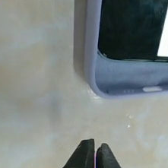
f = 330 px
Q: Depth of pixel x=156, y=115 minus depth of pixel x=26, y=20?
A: Approx. 4.5 cm
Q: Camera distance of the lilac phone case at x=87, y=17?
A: Approx. 15.2 cm
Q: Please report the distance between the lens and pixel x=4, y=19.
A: Approx. 14.4 cm
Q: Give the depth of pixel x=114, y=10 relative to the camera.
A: Approx. 14.2 cm
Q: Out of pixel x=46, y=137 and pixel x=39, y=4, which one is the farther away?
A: Pixel x=46, y=137
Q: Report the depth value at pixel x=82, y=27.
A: Approx. 15.6 cm
